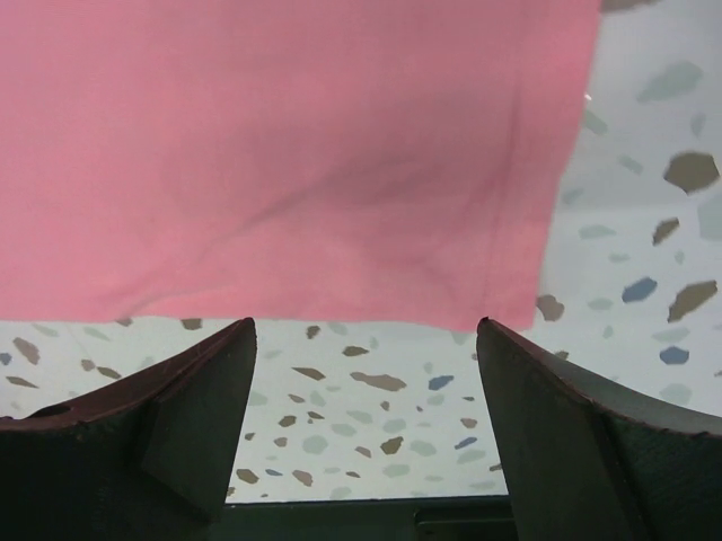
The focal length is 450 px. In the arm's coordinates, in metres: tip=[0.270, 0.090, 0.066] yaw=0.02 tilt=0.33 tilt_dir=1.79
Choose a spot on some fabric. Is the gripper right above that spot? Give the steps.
Fabric: at (342, 160)
Where the gripper would land: (376, 248)
Offset right in the image ≈ -0.014 m
Offset up in the image ≈ 0.040 m
Image right, in the arm's axes = (cos(yaw), sin(yaw)) = (cos(0.02), sin(0.02)) = (1.000, 0.020)
Image up, in the arm's axes = (-sin(yaw), cos(yaw)) = (-0.020, 1.000)
Move = offset right · image right + offset up · image up = -0.014 · (1.000, 0.020) + 0.040 · (-0.020, 1.000) = (-0.015, 0.040) m
New position = tip + move = (0.270, 0.090) + (-0.015, 0.040) = (0.255, 0.130) m
Length of the move = √((-0.015)² + 0.040²) = 0.043 m
Lined up (within 0.02 m)? 0.043 ≥ 0.02, so no
